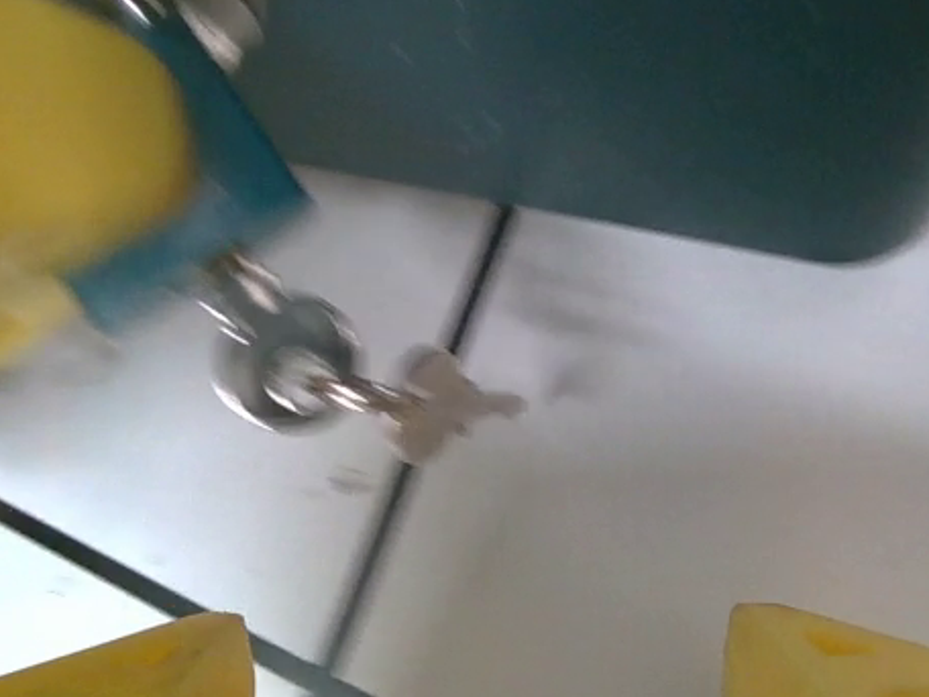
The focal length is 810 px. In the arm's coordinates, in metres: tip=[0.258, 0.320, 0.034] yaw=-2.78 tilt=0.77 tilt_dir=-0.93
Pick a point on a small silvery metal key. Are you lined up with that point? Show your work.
Small silvery metal key: pixel (280, 361)
Spot straight below the gripper: (530, 636)
Offset right in the picture ≈ -0.014 m
Offset up in the picture ≈ 0.030 m
Picture right, in the arm's axes = (cos(yaw), sin(yaw)) = (cos(-2.78), sin(-2.78)) = (-0.935, -0.354)
Picture up, in the arm's axes = (-sin(yaw), cos(yaw)) = (0.354, -0.935)
Move = offset right × picture right + offset up × picture up = -0.014 × (-0.935, -0.354) + 0.030 × (0.354, -0.935) = (0.024, -0.023) m
New position = tip + move = (0.258, 0.320) + (0.024, -0.023) = (0.282, 0.297) m
Distance to move = √(0.024² + (-0.023)²) = 0.033 m
Lined up (within 0.02 m)? 0.033 ≥ 0.02, so no
